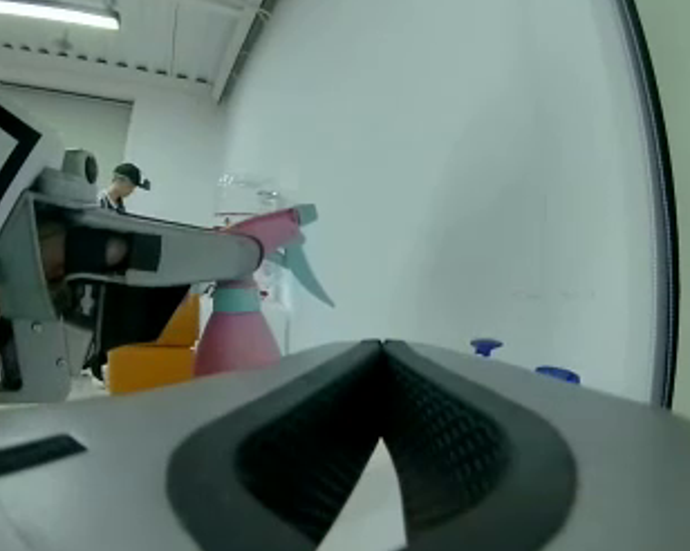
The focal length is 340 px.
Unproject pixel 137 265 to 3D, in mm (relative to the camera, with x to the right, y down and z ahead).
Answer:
(-102, -1, 159)

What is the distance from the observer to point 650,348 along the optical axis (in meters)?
0.339

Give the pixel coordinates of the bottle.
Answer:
[243,314]

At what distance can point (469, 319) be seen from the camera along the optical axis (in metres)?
0.496

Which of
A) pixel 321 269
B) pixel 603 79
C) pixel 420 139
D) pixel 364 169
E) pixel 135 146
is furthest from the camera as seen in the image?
pixel 135 146

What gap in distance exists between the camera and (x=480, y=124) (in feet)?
1.466

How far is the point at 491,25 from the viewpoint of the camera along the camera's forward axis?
15.81 inches

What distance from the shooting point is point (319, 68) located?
3.460ft

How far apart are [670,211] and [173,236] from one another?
0.530 metres

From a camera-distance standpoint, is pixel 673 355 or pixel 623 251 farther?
pixel 673 355

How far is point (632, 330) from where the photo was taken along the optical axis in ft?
0.991

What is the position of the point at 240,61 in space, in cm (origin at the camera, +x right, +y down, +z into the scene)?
(-108.9, -202.3, 284.5)

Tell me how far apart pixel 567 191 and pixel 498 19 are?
0.995 ft

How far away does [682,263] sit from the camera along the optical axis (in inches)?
12.49

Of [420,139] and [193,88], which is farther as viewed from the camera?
[193,88]

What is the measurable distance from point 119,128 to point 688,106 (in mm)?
4605

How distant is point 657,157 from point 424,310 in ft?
1.416

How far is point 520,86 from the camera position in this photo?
37.5cm
